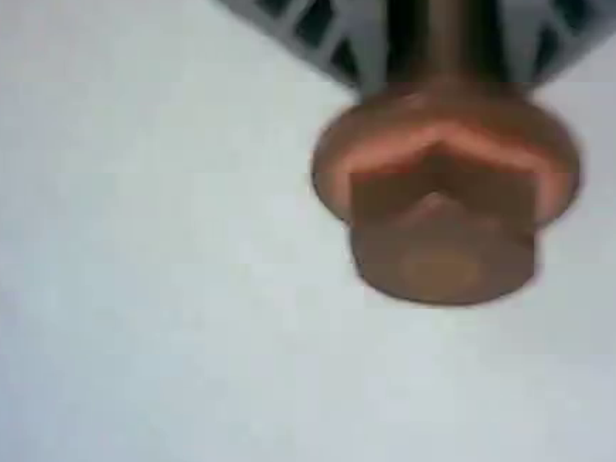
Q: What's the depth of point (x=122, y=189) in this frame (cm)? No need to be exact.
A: The range from the camera to point (x=122, y=189) is 15 centimeters.
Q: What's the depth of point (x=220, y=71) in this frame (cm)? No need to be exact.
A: The range from the camera to point (x=220, y=71) is 14 centimeters.
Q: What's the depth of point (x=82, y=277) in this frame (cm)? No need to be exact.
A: The range from the camera to point (x=82, y=277) is 16 centimeters.
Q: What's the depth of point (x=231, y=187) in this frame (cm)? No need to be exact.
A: The range from the camera to point (x=231, y=187) is 15 centimeters.
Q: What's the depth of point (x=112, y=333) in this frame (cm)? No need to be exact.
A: The range from the camera to point (x=112, y=333) is 17 centimeters.
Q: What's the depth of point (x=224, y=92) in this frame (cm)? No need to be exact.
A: The range from the camera to point (x=224, y=92) is 14 centimeters.
